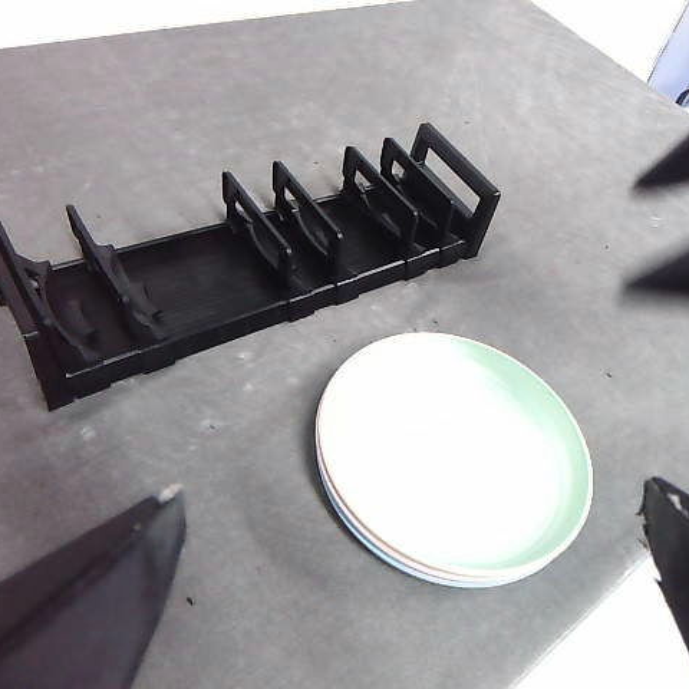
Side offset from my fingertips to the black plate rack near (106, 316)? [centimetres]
23.7 cm left
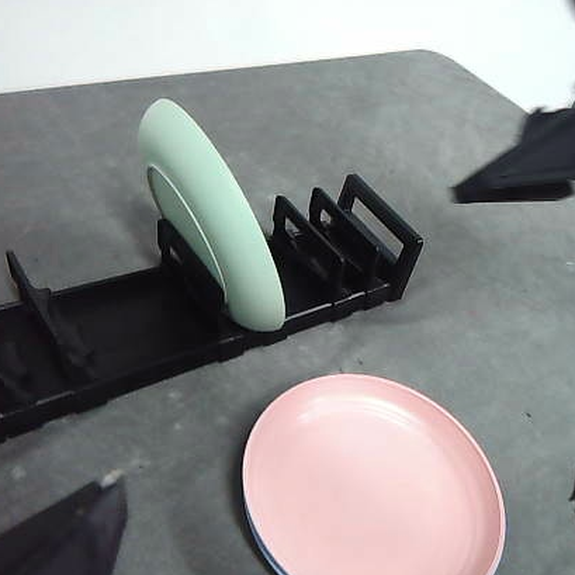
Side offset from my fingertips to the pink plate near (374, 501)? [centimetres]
1.6 cm right
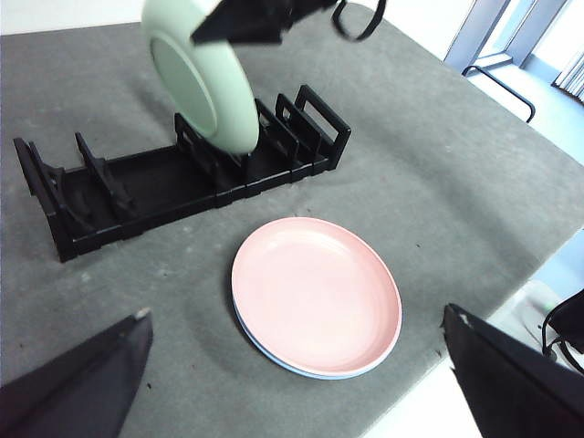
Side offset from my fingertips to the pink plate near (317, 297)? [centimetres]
2.0 cm right
